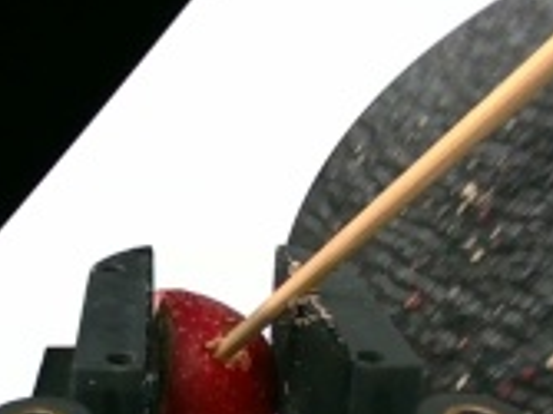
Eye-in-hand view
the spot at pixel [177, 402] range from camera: 3.9 in
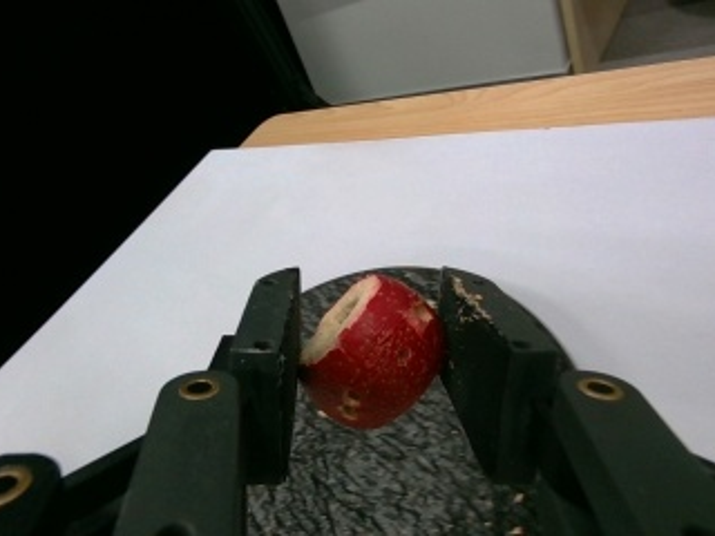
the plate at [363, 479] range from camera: 8.2 in
